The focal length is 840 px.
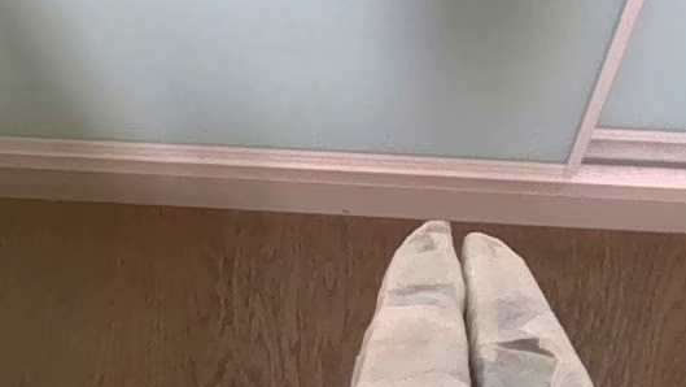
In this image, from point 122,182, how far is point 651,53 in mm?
485

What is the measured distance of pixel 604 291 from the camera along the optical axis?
77.0cm

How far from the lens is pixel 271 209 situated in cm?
82.5

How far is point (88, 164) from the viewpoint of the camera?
793 mm

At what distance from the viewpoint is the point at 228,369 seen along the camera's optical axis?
2.453ft

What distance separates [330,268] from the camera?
79.3cm

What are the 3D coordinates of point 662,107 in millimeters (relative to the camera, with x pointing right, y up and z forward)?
(247, 66, 651)

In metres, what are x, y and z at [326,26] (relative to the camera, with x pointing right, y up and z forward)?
(-0.011, 0.116, 0.612)

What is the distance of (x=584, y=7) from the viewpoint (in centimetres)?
56.8

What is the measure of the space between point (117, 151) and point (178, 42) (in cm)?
17.9

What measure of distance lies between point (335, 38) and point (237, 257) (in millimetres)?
267

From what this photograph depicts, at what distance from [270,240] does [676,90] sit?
386 mm

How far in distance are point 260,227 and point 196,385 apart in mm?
165

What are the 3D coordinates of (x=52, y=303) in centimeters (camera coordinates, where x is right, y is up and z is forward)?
(-27.1, -10.3, 78.5)

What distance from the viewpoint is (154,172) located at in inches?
31.22

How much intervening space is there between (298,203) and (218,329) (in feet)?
0.47

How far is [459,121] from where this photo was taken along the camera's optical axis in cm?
69.3

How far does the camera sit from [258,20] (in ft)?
2.01
